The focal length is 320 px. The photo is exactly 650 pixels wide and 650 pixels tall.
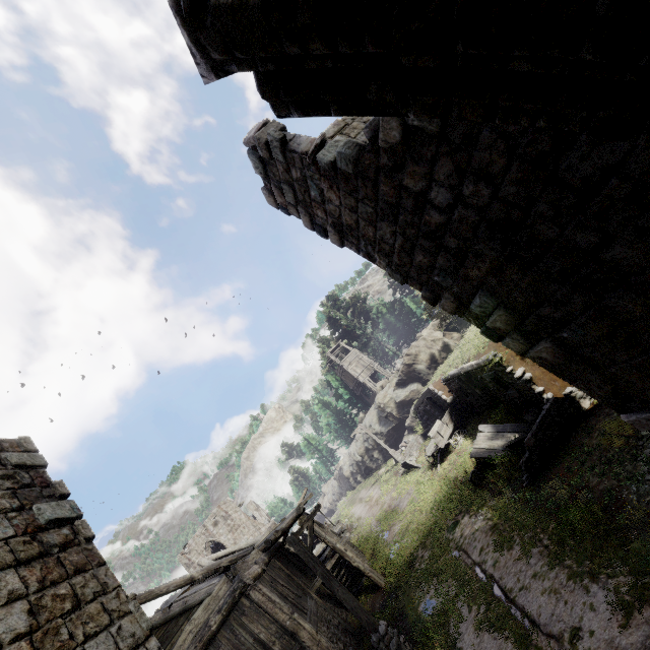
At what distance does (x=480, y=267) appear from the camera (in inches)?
192

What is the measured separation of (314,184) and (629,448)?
950 cm

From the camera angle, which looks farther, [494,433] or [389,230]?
[494,433]

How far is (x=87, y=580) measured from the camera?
4570mm

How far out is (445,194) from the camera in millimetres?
4277

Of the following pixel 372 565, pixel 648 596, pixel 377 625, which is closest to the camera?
pixel 648 596

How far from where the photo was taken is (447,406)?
22156mm

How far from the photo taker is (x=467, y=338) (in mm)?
16297

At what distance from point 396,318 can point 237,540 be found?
37.6 m

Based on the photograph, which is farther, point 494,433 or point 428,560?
point 494,433

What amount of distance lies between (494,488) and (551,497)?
10.5 ft

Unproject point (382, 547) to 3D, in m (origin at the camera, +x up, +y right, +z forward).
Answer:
(-11.40, 2.94, 16.62)

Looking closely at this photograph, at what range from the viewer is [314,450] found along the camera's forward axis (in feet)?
220

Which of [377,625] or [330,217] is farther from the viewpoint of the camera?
[377,625]

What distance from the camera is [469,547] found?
10.4 meters

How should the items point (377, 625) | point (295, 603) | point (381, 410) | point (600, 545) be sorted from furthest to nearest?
point (381, 410) → point (295, 603) → point (377, 625) → point (600, 545)

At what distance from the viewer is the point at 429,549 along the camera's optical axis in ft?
41.6

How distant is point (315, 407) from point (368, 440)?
26.5m

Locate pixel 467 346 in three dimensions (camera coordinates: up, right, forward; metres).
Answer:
(-1.04, 6.78, 15.45)

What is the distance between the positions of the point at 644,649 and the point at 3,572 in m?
8.82

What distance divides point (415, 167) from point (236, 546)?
25.9m

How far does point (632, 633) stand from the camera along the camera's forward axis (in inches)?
200

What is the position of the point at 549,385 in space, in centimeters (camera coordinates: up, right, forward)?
(-204, 761, 1099)
